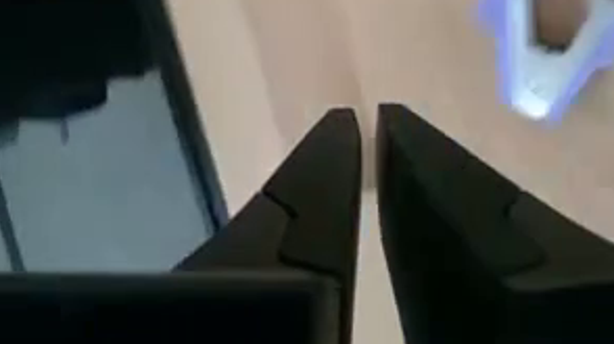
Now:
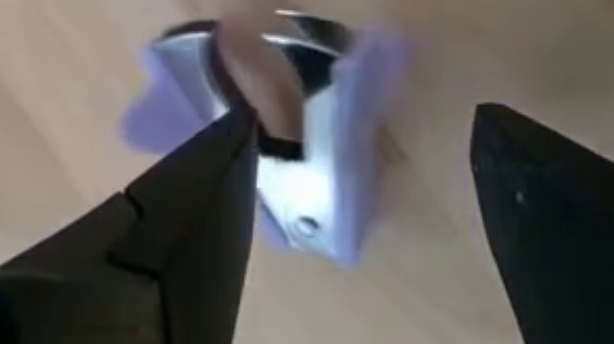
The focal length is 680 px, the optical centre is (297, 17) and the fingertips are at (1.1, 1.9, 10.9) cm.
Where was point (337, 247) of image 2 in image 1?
[553, 108]
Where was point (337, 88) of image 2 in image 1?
out of view
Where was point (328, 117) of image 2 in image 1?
[594, 35]
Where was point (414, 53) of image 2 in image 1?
out of view
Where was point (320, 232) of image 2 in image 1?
[543, 98]
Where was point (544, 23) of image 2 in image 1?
out of view
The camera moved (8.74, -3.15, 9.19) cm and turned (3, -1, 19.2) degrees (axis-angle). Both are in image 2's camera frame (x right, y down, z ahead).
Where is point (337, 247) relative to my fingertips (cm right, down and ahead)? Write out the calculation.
Same point in image 1: (553, 108)
Lens distortion: small
Corrected for the turn = (553, 108) rotated by (-3, 1, -19.2) degrees = (590, 52)
Disparity in x = 590 - 337 = 253 px
Pixels from centre = 590 - 297 = 293 px
Depth = (focal length * move right - pixels from centre * move ahead) / disparity = (680 * 8.74 - 293 * 9.19) / 253 = (5943.2 - 2692.67) / 253 = 3250.53 / 253 = 12.8 cm
Right of the camera = (x - centre x) * depth / focal length = (337 - 297) * 12.8 / 680 = 0.8 cm
Down from the camera = (y - centre y) * depth / focal length = (247 - 17) * 12.8 / 680 = 4.3 cm
Offset = (right, down, depth) - fingertips = (0.8, 4.3, 12.8) - (1.1, 1.9, 10.9) = (-0.3, 2.4, 1.9) cm
Between the fingers? no
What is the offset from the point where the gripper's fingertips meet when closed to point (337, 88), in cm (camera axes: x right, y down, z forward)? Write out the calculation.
Same point in image 1: out of view, so can't triangulate
Depth ≈ 10.8 cm
Right of the camera = (x - centre x) * depth / focal length = (337 - 297) * 10.8 / 680 = 0.6 cm
Down from the camera = (y - centre y) * depth / focal length = (88 - 17) * 10.8 / 680 = 1.1 cm
Offset = (right, down, depth) - fingertips = (0.6, 1.1, 10.8) - (1.1, 1.9, 10.9) = (-0.5, -0.8, -0.1) cm
Between the fingers? yes
